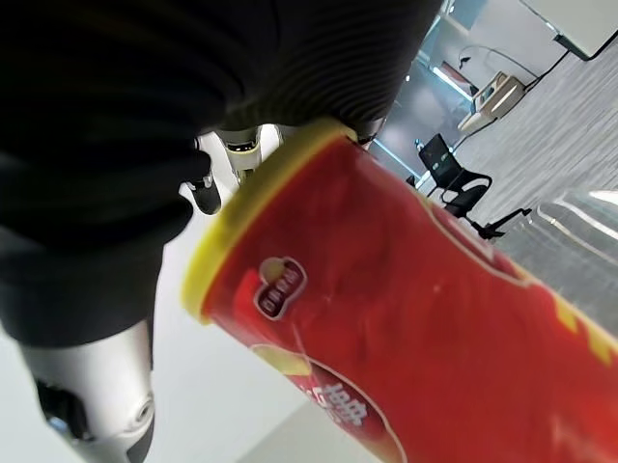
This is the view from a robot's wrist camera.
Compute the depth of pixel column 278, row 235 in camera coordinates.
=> Estimated at 0.068 metres.
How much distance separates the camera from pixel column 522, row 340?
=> That's 0.061 metres.
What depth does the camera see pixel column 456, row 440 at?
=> It's roughly 0.064 metres from the lens.
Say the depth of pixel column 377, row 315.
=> That's 0.066 metres.
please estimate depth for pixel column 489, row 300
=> Maybe 0.066 metres.
